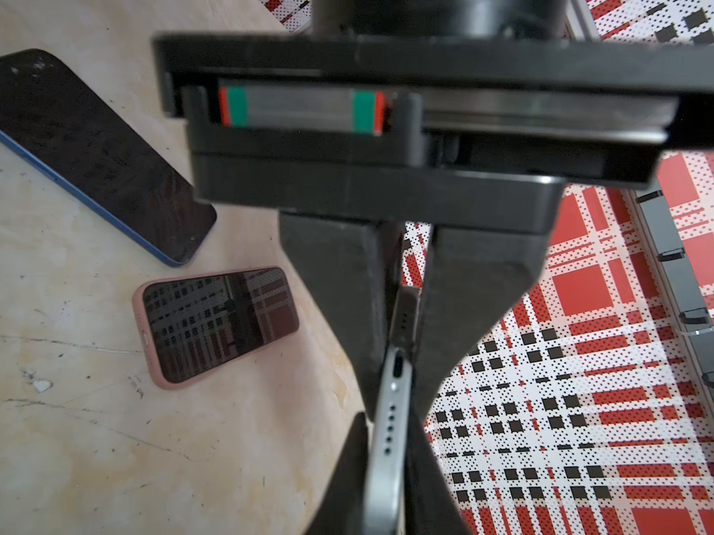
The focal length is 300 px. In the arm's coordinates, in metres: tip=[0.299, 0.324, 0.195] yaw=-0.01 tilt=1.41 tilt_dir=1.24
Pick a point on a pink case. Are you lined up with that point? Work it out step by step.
Pink case: pixel (139, 305)
Going straight down, the gripper lands at: (66, 486)
Error right in the picture ≈ -0.018 m, after correcting for the viewing angle (in raw pixels, the point is right of the landing spot)
Error up in the picture ≈ 0.093 m
Picture right, in the arm's axes = (cos(yaw), sin(yaw)) = (cos(-0.01), sin(-0.01)) = (1.000, -0.010)
Picture up, in the arm's axes = (-sin(yaw), cos(yaw)) = (0.010, 1.000)
Move = error right * picture right + error up * picture up = -0.018 * (1.000, -0.010) + 0.093 * (0.010, 1.000) = (-0.017, 0.093) m
New position = tip + move = (0.299, 0.324) + (-0.017, 0.093) = (0.282, 0.417) m
Distance to move = sqrt((-0.017)^2 + 0.093^2) = 0.095 m
Lined up (within 0.02 m)? 0.095 >= 0.02, so no
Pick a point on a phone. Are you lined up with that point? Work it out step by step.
Phone: pixel (141, 195)
Going straight down, the gripper lands at: (66, 486)
Error right in the picture ≈ -0.055 m, after correcting for the viewing angle (in raw pixels, the point is right of the landing spot)
Error up in the picture ≈ 0.162 m
Picture right, in the arm's axes = (cos(yaw), sin(yaw)) = (cos(-0.01), sin(-0.01)) = (1.000, -0.010)
Picture up, in the arm's axes = (-sin(yaw), cos(yaw)) = (0.010, 1.000)
Move = error right * picture right + error up * picture up = -0.055 * (1.000, -0.010) + 0.162 * (0.010, 1.000) = (-0.053, 0.163) m
New position = tip + move = (0.299, 0.324) + (-0.053, 0.163) = (0.246, 0.487) m
Distance to move = sqrt((-0.053)^2 + 0.163^2) = 0.171 m
Lined up (within 0.02 m)? 0.171 >= 0.02, so no
